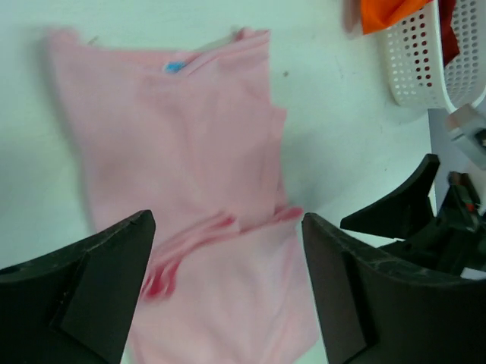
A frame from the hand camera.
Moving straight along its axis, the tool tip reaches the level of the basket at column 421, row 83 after 31.7 centimetres.
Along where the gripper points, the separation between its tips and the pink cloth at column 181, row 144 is 11.5 centimetres.
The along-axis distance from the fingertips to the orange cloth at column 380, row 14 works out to 33.2 centimetres.
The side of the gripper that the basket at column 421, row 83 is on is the right.
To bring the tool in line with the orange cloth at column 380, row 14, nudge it right.
